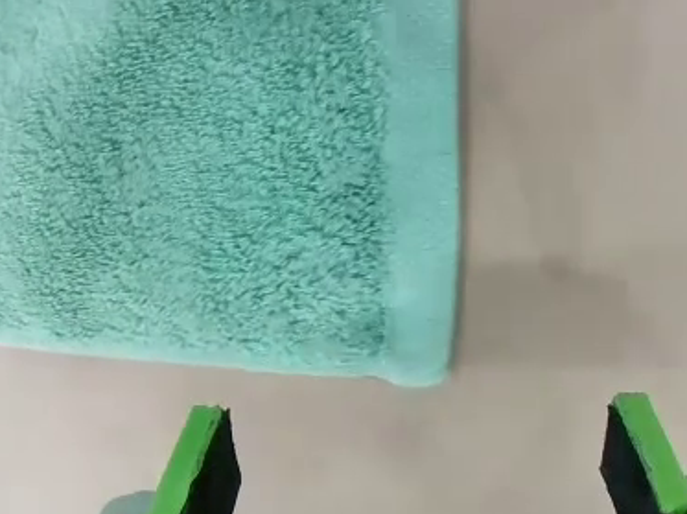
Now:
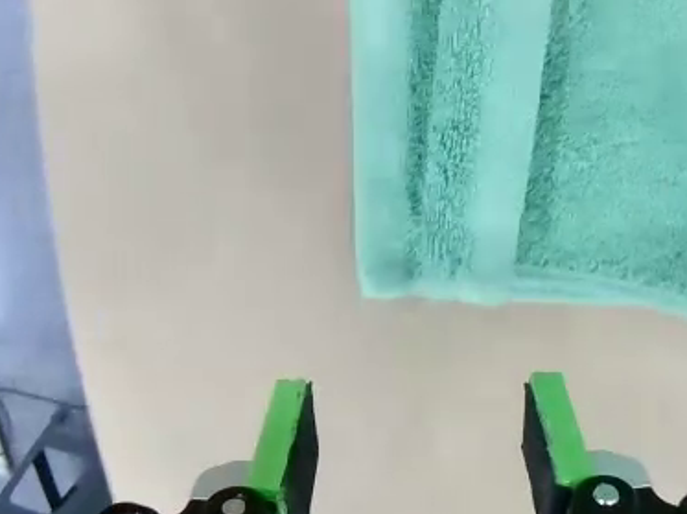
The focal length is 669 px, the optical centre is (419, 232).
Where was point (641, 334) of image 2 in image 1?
out of view
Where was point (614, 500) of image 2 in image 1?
on the gripper
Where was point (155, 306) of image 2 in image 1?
out of view
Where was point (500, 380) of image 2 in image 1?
out of view
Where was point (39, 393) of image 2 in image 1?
out of view
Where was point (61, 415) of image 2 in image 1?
out of view
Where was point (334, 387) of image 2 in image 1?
out of view
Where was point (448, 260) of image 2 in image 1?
out of view
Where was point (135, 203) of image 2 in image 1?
out of view
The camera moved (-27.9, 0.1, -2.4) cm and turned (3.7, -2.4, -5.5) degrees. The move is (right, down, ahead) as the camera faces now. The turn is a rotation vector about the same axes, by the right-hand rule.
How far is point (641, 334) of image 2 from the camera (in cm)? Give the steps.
Match in image 1: out of view, so can't triangulate
Estimated depth ≈ 23.2 cm
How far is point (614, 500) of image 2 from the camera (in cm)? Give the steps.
Match in image 1: it moves with the camera, so can't triangulate
Estimated depth ≈ 10.4 cm
